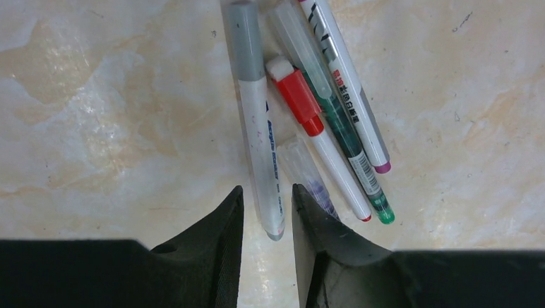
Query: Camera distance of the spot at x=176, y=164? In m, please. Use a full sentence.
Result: The spot at x=176, y=164 is at a depth of 0.152m.
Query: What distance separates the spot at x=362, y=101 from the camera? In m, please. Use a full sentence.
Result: The distance from the camera to the spot at x=362, y=101 is 0.144m.
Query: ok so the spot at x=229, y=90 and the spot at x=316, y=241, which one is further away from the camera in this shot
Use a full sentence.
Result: Comparing the spot at x=316, y=241 and the spot at x=229, y=90, the more distant object is the spot at x=229, y=90.
